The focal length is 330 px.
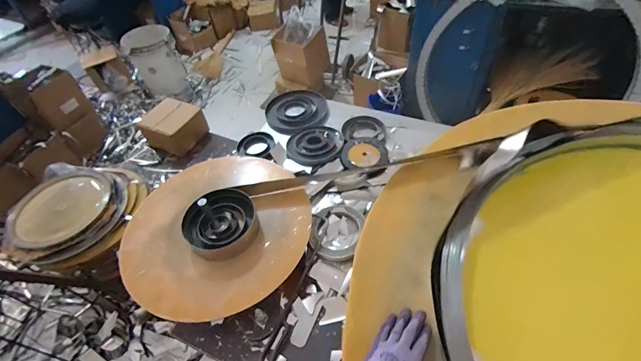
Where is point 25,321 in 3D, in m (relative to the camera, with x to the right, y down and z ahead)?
(-1.259, 0.600, 1.404)

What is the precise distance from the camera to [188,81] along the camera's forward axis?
2.396 meters

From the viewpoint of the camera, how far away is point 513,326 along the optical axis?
91.0 centimetres

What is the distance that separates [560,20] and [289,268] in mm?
1878

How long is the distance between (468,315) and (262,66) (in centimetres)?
223.8

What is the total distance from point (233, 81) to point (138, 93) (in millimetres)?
697

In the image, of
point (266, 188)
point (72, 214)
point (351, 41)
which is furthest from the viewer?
point (351, 41)

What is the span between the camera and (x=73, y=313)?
1.449m

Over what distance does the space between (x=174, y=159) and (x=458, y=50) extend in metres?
1.560

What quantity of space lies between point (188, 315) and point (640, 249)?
998 mm

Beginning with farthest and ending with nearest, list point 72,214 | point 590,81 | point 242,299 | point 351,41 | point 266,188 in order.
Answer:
point 351,41, point 590,81, point 72,214, point 266,188, point 242,299

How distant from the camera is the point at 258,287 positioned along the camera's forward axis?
606 millimetres

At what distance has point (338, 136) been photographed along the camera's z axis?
908 millimetres

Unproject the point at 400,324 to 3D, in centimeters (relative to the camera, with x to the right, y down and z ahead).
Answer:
(12.9, 23.2, 53.1)

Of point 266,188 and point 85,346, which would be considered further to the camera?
point 85,346

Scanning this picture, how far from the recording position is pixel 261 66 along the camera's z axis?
2.548 m

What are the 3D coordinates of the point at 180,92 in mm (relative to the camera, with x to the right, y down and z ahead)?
(-1026, -645, 2418)

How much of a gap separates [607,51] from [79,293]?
2699 millimetres

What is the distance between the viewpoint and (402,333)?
0.514m

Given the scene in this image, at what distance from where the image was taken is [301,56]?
1.925 meters

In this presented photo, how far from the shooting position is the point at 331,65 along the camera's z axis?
2.268 meters

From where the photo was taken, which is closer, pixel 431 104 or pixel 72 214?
pixel 72 214

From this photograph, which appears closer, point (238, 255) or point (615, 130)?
point (238, 255)
